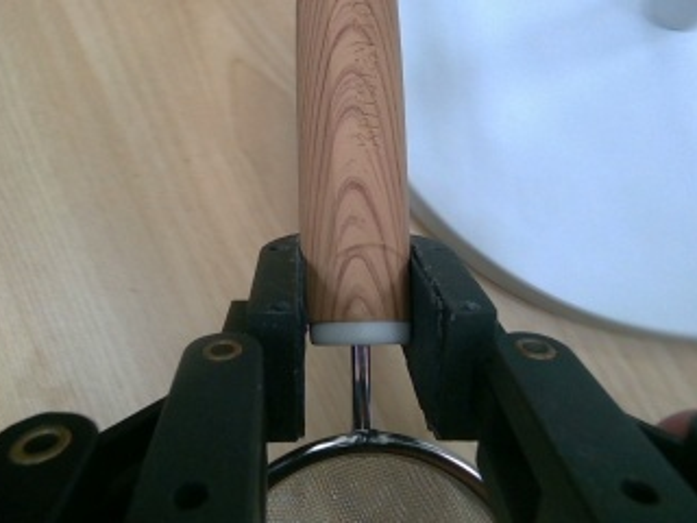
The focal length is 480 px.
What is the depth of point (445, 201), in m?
0.14
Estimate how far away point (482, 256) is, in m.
0.14
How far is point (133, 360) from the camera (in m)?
0.14
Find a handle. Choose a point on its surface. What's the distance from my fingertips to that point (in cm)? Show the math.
Where the fingertips would meet: at (363, 289), depth ≈ 11.2 cm
Handle: at (351, 79), depth ≈ 9.7 cm
Forward = object depth - fingertip depth = 9.7 - 11.2 = -1.5 cm
Right of the fingertips ≈ -0.3 cm
Down from the fingertips ≈ -4.4 cm
Total distance = √(forward² + right² + down²) = √((-1.5)² + (-0.3)² + (-4.4)²) = 4.7 cm
